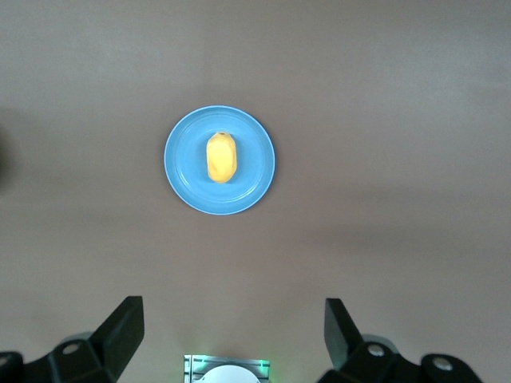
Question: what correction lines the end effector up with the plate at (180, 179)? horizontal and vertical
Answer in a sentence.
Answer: For a straight-on approach to the plate at (180, 179), shift the end effector 12.8 cm left and 3.7 cm up.

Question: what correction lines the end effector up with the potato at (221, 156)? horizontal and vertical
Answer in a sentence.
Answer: For a straight-on approach to the potato at (221, 156), shift the end effector 4.6 cm left and 7.8 cm up.

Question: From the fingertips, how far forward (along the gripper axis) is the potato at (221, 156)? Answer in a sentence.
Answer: To be level with the potato at (221, 156), the gripper must still advance 36.3 cm.

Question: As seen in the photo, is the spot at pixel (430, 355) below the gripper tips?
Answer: Yes.

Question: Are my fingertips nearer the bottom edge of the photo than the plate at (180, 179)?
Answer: Yes.

